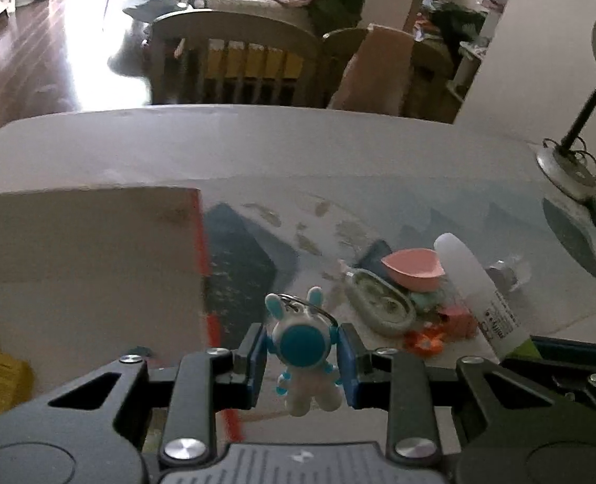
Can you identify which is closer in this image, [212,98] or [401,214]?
[401,214]

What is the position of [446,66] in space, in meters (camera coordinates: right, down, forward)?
(0.466, -0.553, 1.089)

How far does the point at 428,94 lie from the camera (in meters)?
1.18

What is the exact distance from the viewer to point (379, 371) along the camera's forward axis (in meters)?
0.12

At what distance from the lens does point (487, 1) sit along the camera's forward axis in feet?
8.03

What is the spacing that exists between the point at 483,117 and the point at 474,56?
6.502ft

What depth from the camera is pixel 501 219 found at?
0.55 meters

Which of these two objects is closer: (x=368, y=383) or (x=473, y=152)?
(x=368, y=383)

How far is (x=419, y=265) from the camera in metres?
0.41

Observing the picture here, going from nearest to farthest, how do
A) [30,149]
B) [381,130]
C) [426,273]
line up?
[426,273], [30,149], [381,130]

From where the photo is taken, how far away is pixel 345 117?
2.129 feet

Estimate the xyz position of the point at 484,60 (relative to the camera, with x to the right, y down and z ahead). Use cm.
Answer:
(65.2, -63.6, 116.4)

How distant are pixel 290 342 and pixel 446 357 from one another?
0.886 ft

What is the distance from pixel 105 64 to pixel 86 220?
98.02 inches

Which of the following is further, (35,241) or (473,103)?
(473,103)

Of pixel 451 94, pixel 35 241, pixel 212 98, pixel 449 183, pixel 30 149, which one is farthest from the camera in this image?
pixel 451 94

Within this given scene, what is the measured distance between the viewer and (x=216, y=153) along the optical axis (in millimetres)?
507

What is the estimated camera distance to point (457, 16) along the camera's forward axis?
9.599ft

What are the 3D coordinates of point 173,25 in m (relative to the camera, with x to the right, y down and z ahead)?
(-0.315, -0.542, 0.848)

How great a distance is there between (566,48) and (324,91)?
0.75 meters

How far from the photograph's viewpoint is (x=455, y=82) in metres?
3.05

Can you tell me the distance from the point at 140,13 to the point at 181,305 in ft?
7.86

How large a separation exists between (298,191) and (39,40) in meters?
3.21
